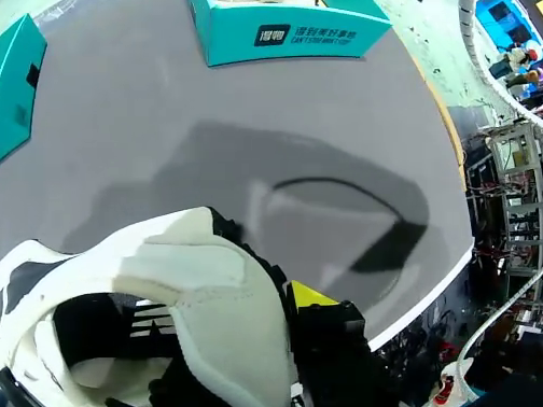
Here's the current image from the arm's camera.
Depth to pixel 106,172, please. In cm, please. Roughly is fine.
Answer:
About 29 centimeters from the camera.
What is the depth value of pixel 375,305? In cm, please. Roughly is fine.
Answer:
It's about 40 centimeters away.
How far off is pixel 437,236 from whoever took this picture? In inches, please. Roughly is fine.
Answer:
Looks like 18 inches.
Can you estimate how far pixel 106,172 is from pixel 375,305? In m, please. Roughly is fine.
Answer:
Roughly 0.55 meters.
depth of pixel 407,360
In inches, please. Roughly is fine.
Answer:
That's 48 inches.
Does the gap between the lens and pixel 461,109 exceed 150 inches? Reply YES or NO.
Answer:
NO
